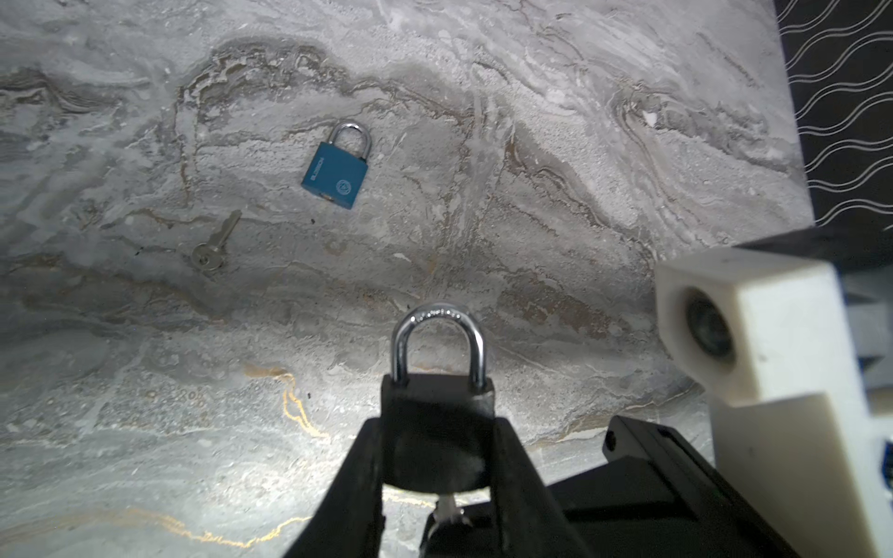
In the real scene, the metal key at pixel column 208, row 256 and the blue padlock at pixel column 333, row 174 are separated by 3.8 in, point to point.
